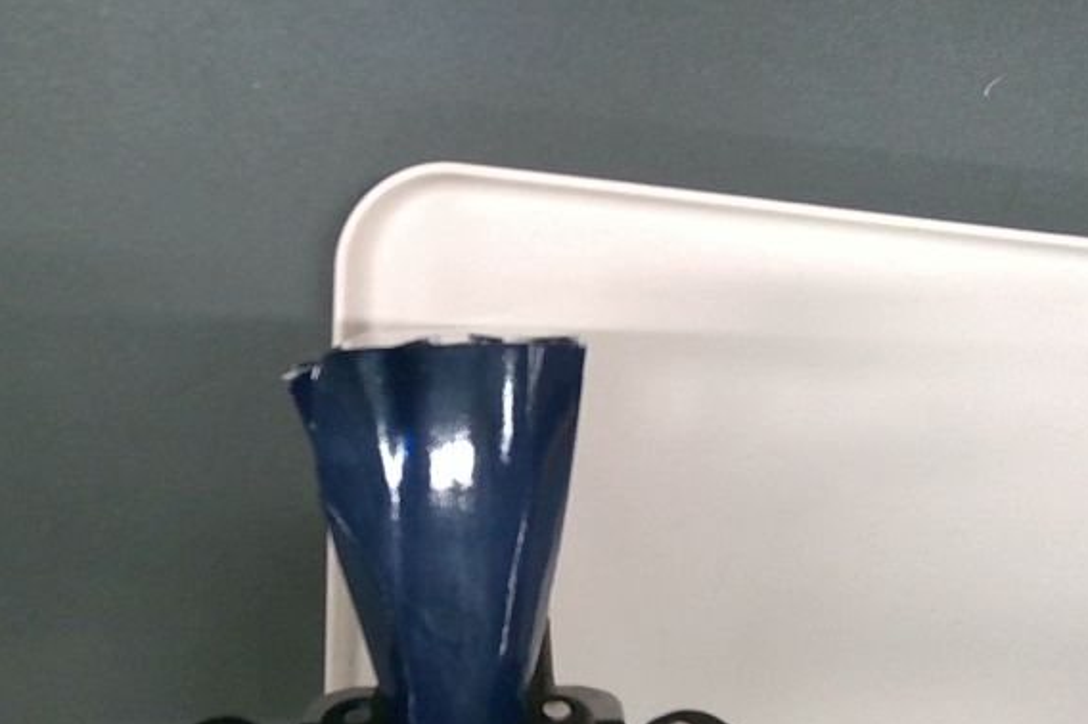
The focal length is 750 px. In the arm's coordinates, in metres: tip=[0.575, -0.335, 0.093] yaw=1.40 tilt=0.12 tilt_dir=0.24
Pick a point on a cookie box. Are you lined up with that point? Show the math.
Cookie box: at (451, 531)
Spot straight below the gripper: (471, 494)
Error right in the image ~ 0.000 m
Error up in the image ~ 0.048 m (measured parallel to the ground, though from here the point appears below the landing spot)
Image right, in the arm's axes = (cos(yaw), sin(yaw)) = (cos(1.40), sin(1.40)) = (0.170, 0.985)
Image up, in the arm's axes = (-sin(yaw), cos(yaw)) = (-0.985, 0.170)
Move = error right * image right + error up * image up = 0.000 * (0.170, 0.985) + 0.048 * (-0.985, 0.170) = (-0.047, 0.008) m
Target = tip + move = (0.575, -0.335) + (-0.047, 0.008) = (0.528, -0.327) m
Distance to move = sqrt((-0.047)**2 + 0.008**2) = 0.048 m
Lined up (within 0.02 m)? 0.048 >= 0.02, so no
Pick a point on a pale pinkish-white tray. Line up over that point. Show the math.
Pale pinkish-white tray: at (805, 510)
Spot straight below the gripper: (471, 494)
Error right in the image ~ 0.112 m
Error up in the image ~ -0.009 m
Image right, in the arm's axes = (cos(yaw), sin(yaw)) = (cos(1.40), sin(1.40)) = (0.170, 0.985)
Image up, in the arm's axes = (-sin(yaw), cos(yaw)) = (-0.985, 0.170)
Move = error right * image right + error up * image up = 0.112 * (0.170, 0.985) + (-0.009) * (-0.985, 0.170) = (0.028, 0.109) m
Target = tip + move = (0.575, -0.335) + (0.028, 0.109) = (0.603, -0.226) m
Distance to move = sqrt(0.028**2 + 0.109**2) = 0.113 m
Lined up to begin with (within 0.02 m)? 0.113 >= 0.02, so no
